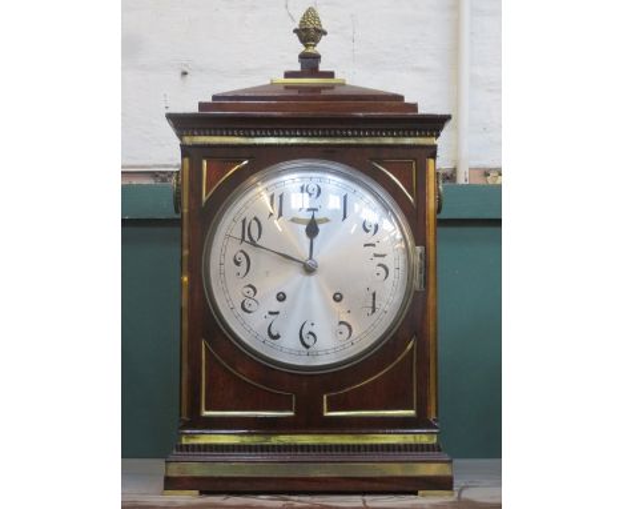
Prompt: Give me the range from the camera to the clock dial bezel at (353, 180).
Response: The clock dial bezel at (353, 180) sits 153.2 centimetres from the camera.

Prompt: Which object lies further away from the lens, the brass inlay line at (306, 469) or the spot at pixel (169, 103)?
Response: Of the brass inlay line at (306, 469) and the spot at pixel (169, 103), the one with the larger depth is the spot at pixel (169, 103).

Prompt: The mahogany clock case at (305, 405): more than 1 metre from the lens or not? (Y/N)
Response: Y.

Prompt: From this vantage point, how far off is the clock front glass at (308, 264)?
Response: The camera sees the clock front glass at (308, 264) at a depth of 151.2 centimetres.

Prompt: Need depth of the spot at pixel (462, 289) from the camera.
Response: The spot at pixel (462, 289) is at a depth of 185.9 centimetres.

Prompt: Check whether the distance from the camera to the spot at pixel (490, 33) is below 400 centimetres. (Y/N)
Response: Y.

